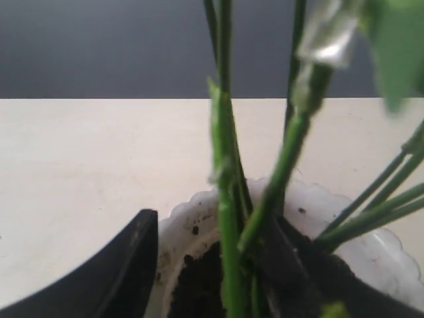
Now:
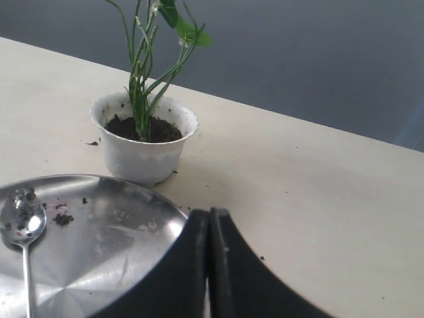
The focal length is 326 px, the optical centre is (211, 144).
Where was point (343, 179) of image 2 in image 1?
out of view
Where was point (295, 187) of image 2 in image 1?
out of view
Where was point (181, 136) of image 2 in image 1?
hidden
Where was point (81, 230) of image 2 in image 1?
out of view
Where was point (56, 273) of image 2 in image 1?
out of view
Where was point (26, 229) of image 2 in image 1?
out of view
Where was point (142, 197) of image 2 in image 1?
out of view
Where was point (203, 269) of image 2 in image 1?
on the gripper
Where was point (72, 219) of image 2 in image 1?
out of view
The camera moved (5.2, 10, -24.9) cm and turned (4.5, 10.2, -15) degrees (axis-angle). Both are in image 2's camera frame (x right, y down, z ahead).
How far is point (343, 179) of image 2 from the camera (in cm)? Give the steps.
Match in image 1: out of view, so can't triangulate
Depth by eye ≈ 52.5 cm
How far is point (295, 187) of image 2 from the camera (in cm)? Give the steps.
Match in image 1: out of view, so can't triangulate
Depth by eye ≈ 47.9 cm
